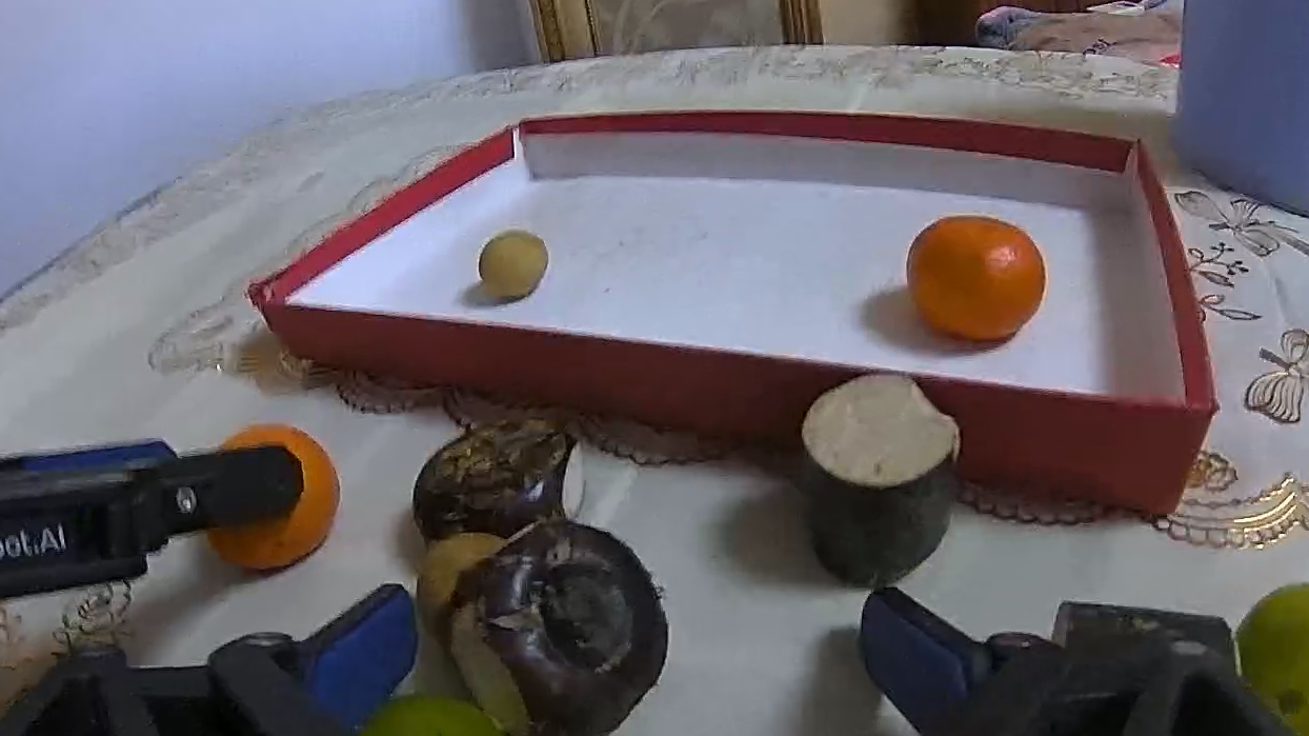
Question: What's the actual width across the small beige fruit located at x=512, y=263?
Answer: roughly 1.1 inches

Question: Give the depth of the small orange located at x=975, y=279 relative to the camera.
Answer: roughly 8.4 inches

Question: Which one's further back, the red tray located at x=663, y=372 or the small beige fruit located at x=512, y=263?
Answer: the small beige fruit

